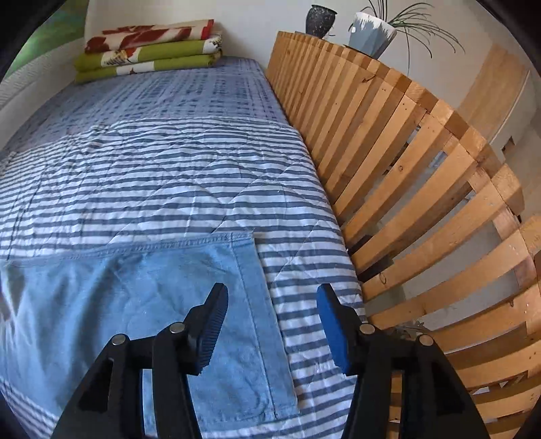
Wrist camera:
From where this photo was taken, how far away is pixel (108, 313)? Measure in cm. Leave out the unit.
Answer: 19.4
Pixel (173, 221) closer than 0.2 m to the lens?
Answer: no
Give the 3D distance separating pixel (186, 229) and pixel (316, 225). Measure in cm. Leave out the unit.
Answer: 20.9
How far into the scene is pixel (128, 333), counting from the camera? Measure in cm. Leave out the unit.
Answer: 19.1
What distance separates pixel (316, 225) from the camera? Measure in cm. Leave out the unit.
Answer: 34.6
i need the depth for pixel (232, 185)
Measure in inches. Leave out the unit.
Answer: 13.4
